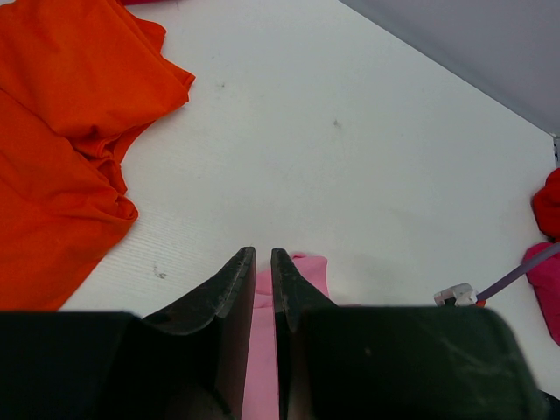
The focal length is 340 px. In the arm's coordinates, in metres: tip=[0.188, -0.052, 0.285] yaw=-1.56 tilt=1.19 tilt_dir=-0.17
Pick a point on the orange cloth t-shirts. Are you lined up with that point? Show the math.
Orange cloth t-shirts: pixel (61, 141)
Going straight down, the gripper lands at: (171, 288)
Error right in the picture ~ -0.125 m
Error up in the picture ~ 0.134 m
Picture right, in the arm's axes = (cos(yaw), sin(yaw)) = (cos(-1.56), sin(-1.56)) = (0.011, -1.000)
Picture up, in the arm's axes = (-sin(yaw), cos(yaw)) = (1.000, 0.011)
Move = error right * picture right + error up * picture up = -0.125 * (0.011, -1.000) + 0.134 * (1.000, 0.011) = (0.133, 0.126) m
Target = tip + move = (0.188, -0.052) + (0.133, 0.126) = (0.321, 0.074) m
Length of the move = sqrt(0.133**2 + 0.126**2) = 0.183 m
Lined up (within 0.02 m)? 0.183 >= 0.02, so no
